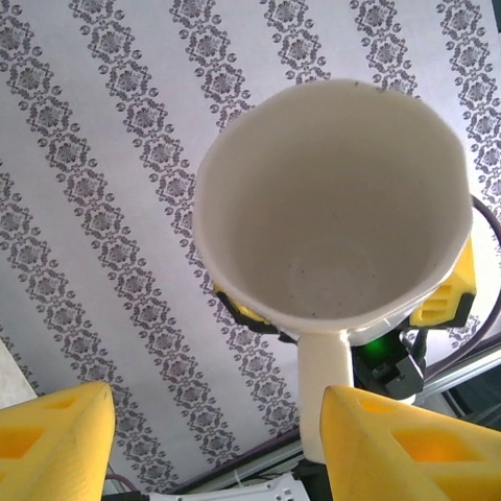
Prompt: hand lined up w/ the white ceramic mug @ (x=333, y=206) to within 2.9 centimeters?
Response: No

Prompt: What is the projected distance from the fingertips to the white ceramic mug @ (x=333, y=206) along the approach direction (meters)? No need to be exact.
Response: Roughly 0.09 meters

